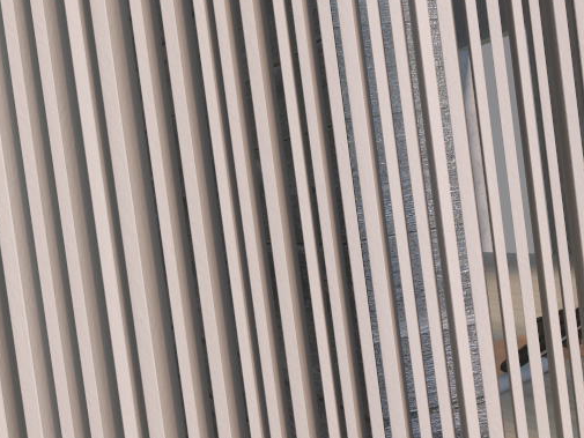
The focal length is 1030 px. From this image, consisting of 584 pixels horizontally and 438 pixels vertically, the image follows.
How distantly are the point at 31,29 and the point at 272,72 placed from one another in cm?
25

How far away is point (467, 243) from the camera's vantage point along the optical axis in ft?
3.72

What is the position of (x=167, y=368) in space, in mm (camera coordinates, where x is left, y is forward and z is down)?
(127, 1054, 153)

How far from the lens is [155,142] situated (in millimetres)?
1028

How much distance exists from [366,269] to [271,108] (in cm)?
61

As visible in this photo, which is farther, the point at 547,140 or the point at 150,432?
the point at 547,140

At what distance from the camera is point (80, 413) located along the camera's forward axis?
40.3 inches

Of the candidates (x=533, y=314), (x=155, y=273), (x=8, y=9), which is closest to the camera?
(x=8, y=9)

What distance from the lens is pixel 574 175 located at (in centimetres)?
118

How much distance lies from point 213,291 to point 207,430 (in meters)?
0.15

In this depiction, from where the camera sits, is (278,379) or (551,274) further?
(551,274)

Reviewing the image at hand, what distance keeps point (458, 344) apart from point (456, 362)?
0.04 meters

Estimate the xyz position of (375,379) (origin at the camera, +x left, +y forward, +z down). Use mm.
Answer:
(-89, 1093, 172)

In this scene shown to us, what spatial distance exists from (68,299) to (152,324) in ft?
0.28

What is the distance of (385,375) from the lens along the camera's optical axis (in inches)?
43.4

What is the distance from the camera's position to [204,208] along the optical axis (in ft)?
3.45

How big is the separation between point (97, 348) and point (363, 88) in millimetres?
389

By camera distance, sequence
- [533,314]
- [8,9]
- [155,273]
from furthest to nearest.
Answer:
[533,314], [155,273], [8,9]

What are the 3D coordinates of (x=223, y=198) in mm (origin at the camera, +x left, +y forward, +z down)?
(69, 1046, -21)

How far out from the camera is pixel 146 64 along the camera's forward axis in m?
1.03

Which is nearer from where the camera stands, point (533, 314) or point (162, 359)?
point (162, 359)

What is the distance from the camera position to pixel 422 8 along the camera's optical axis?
112cm

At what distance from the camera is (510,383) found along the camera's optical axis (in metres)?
1.17
